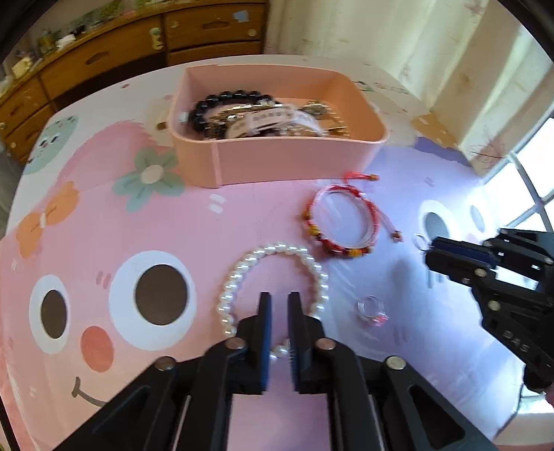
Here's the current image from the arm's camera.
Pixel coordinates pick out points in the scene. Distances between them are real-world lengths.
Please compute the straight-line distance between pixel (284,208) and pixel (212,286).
7.7 centimeters
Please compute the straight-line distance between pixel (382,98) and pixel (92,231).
40.2 centimeters
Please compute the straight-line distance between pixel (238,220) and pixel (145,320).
9.7 centimeters
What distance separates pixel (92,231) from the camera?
14.4 centimeters
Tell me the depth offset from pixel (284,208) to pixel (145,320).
-5.0 centimeters
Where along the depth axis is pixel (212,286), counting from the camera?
14.0 centimeters
